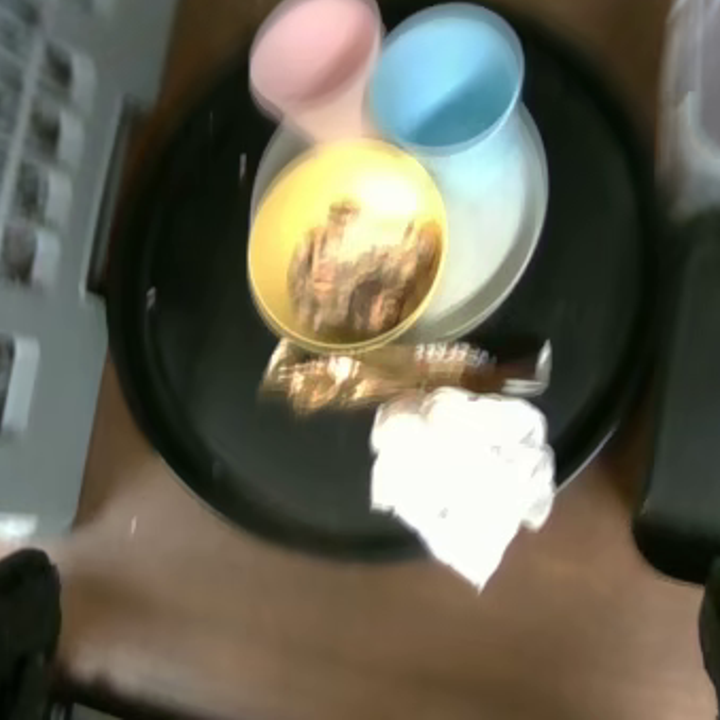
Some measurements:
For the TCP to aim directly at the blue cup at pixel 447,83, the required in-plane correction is four centimetres to the right and four centimetres up.
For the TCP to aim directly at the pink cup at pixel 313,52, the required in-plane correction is four centimetres to the left and six centimetres up.
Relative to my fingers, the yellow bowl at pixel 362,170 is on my left.
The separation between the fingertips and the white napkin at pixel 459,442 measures twenty-five centimetres.
